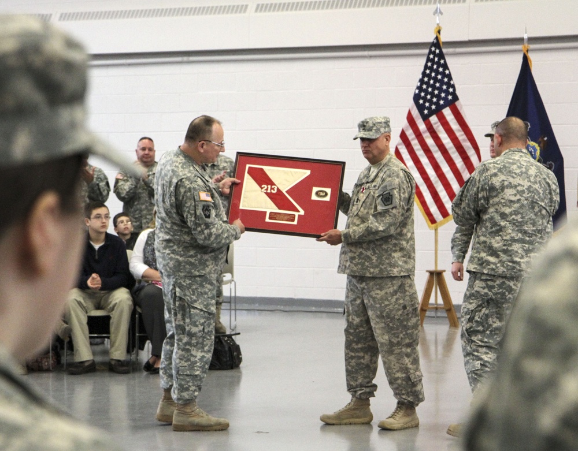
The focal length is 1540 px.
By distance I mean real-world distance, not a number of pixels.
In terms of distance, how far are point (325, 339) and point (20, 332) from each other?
40.7 ft

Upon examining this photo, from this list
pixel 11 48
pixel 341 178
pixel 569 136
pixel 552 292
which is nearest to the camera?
pixel 552 292

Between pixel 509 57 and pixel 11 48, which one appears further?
pixel 509 57

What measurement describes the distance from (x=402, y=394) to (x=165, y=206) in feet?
5.13

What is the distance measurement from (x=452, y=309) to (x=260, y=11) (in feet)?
14.1

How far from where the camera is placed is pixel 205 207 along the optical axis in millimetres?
7677

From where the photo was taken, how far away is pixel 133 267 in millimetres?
11409

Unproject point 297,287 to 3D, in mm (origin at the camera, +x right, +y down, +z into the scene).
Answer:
(94, 694, 17237)

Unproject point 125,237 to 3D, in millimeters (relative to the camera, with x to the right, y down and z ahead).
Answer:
(-1453, 108, 13616)

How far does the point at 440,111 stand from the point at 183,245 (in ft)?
20.1

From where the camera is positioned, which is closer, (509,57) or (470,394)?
(470,394)

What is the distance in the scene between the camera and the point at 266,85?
17360 mm

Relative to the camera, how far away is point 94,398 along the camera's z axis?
9.27 meters

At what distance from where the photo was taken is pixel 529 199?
772 centimetres

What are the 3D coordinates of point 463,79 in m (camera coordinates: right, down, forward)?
(1.83, -1.53, 16.08)

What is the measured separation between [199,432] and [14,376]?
6863mm

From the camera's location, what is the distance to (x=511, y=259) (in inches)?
302

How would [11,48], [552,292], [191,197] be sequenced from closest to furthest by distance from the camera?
[552,292], [11,48], [191,197]

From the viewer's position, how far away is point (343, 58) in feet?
55.3

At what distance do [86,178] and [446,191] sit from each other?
10.7ft

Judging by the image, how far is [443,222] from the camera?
1475 centimetres

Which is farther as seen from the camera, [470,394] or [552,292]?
[470,394]

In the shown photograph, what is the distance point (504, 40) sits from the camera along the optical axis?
15.8 metres
